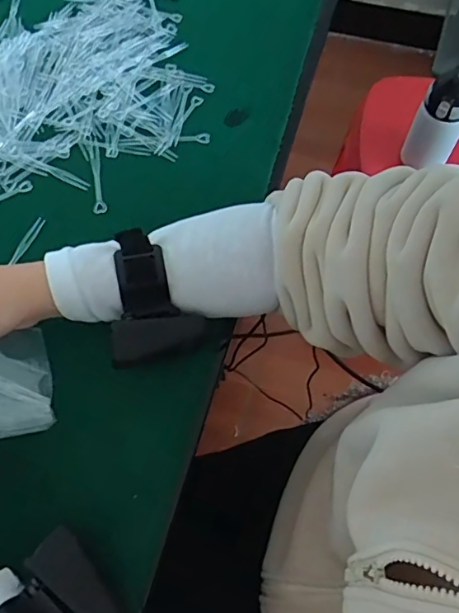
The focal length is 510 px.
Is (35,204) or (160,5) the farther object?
(160,5)

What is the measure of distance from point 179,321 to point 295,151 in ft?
3.52

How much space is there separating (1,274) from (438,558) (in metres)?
0.32

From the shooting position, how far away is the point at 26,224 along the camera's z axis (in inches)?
18.30

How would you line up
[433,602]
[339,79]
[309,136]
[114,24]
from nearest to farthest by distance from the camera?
[433,602], [114,24], [309,136], [339,79]

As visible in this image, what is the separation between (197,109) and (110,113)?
0.09 m

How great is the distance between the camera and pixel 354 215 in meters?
0.34

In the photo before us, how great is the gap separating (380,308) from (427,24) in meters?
1.47

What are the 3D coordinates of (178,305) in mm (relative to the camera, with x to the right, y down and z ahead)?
(-39, -1, 392)

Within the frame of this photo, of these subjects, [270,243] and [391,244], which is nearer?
[391,244]

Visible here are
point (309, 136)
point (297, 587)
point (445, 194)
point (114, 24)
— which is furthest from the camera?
point (309, 136)

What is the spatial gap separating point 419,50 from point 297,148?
1.814 feet

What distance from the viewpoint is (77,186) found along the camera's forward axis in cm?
47.8

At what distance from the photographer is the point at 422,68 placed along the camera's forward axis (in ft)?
5.05

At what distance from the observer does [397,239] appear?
0.987 ft

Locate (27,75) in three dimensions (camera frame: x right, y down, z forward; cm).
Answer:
(-20.6, -23.5, 52.4)

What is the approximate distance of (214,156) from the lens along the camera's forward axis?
1.622 ft

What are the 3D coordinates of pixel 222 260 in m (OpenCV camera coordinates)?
(-0.005, -0.035, 0.382)

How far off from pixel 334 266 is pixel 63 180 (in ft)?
0.92

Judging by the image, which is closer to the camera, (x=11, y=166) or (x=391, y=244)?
(x=391, y=244)

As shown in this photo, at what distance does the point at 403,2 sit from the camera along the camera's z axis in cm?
146.3

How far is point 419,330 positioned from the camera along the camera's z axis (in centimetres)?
31.6

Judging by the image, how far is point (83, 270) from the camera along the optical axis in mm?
364
